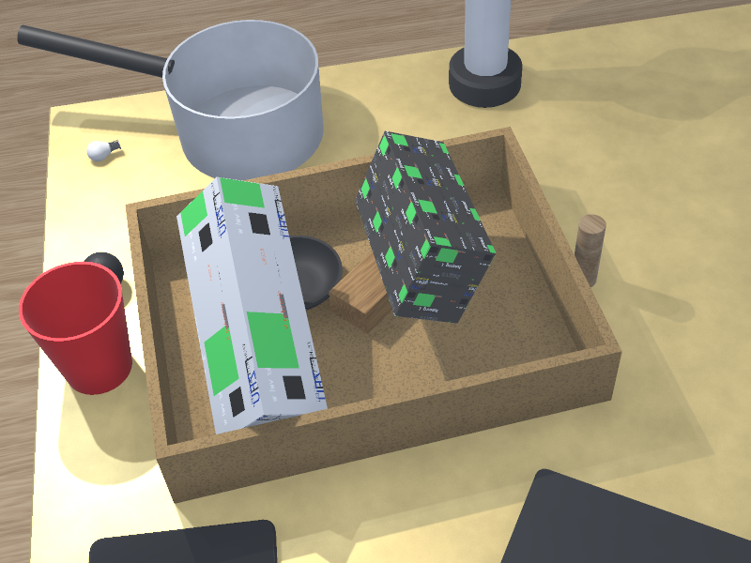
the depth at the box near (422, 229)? 902 mm
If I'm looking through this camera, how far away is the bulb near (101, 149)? 1178 mm
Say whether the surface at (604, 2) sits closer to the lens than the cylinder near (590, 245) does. No
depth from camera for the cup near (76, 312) 990 mm
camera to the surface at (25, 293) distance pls 934 mm
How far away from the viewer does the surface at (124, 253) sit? 1098 mm
